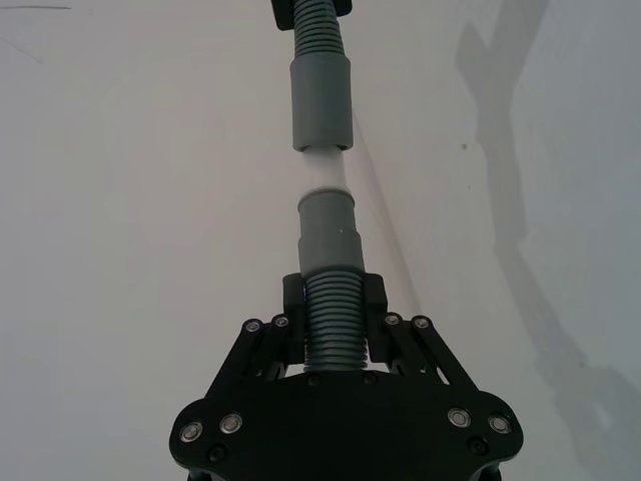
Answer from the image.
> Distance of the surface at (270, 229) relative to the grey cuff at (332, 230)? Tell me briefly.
Just about 31.9cm.
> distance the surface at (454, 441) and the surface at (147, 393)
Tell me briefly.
~39.1cm
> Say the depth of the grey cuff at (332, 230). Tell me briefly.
Maybe 15.4cm.
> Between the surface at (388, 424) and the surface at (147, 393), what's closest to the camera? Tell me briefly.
Should be the surface at (388, 424).
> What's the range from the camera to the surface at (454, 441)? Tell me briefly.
It's roughly 9.2cm from the lens.
